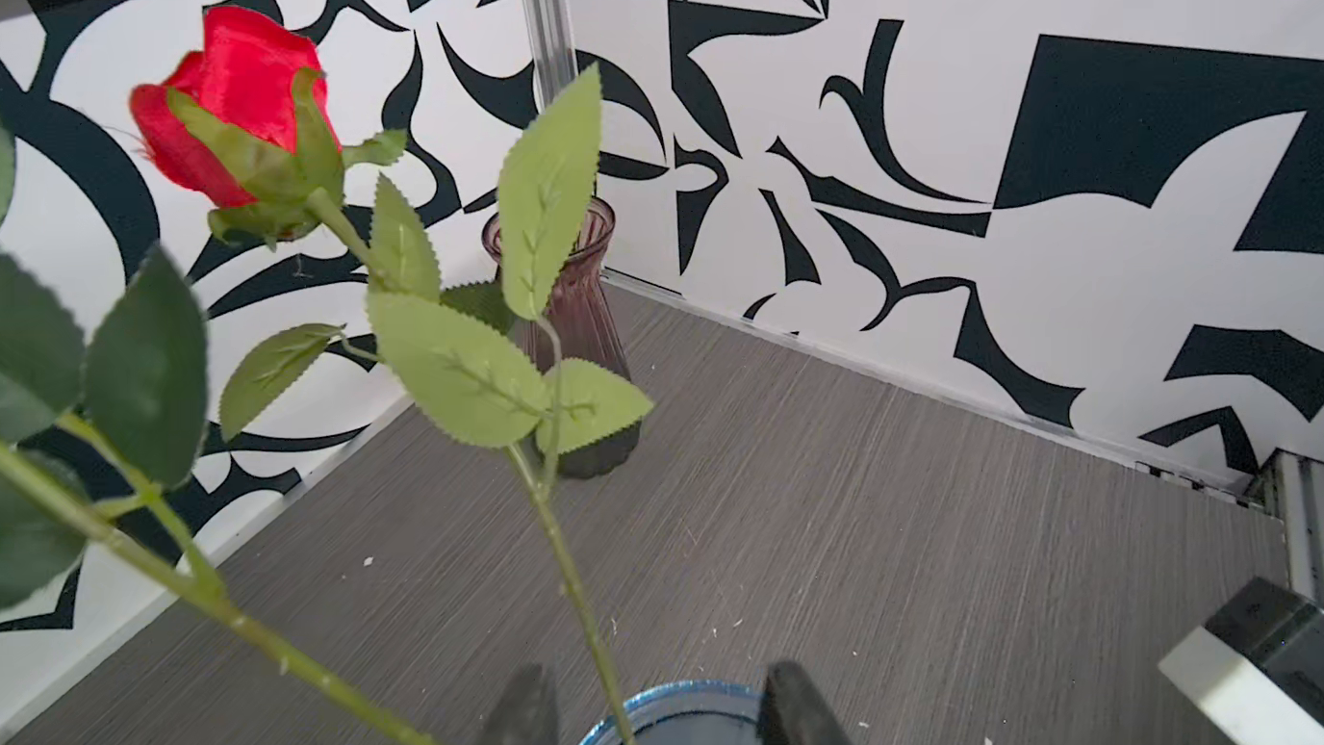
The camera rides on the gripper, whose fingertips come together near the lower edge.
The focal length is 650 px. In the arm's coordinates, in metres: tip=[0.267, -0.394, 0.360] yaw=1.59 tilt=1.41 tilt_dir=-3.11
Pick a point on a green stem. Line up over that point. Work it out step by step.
Green stem: pixel (133, 475)
Spot straight below the gripper: below the picture
Gap right in the picture ≈ -0.101 m
Gap up in the picture ≈ 0.043 m
Picture right, in the arm's axes = (cos(yaw), sin(yaw)) = (cos(1.59), sin(1.59)) = (-0.019, 1.000)
Picture up, in the arm's axes = (-sin(yaw), cos(yaw)) = (-1.000, -0.019)
Move = gap right · picture right + gap up · picture up = -0.101 · (-0.019, 1.000) + 0.043 · (-1.000, -0.019) = (-0.041, -0.102) m
Goal = tip + move = (0.267, -0.394) + (-0.041, -0.102) = (0.226, -0.496) m
Length of the move = √((-0.041)² + (-0.102)²) = 0.110 m
Lined up already (within 0.02 m)? 0.110 ≥ 0.02, so no
